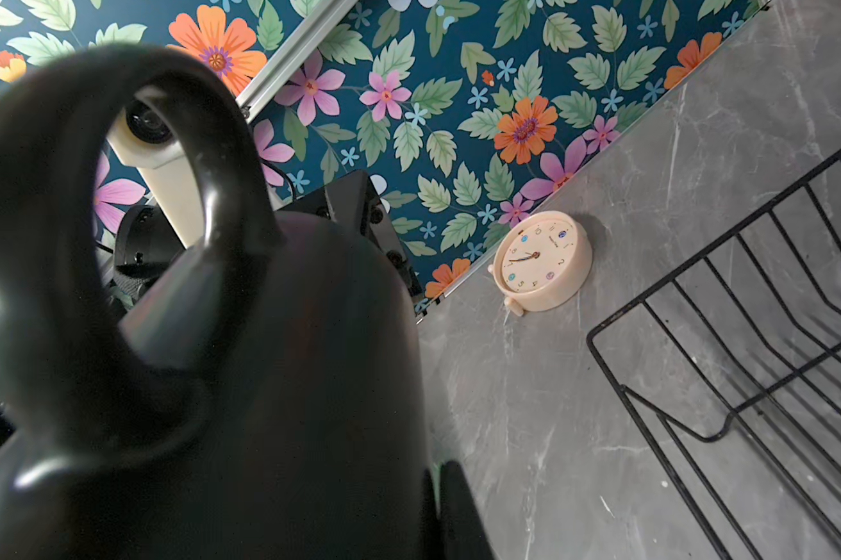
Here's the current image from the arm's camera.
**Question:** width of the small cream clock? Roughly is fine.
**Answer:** 13 cm

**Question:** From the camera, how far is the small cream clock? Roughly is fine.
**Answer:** 55 cm

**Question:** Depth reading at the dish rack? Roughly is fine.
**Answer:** 32 cm

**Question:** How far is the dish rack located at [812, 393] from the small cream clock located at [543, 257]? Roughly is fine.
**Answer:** 28 cm

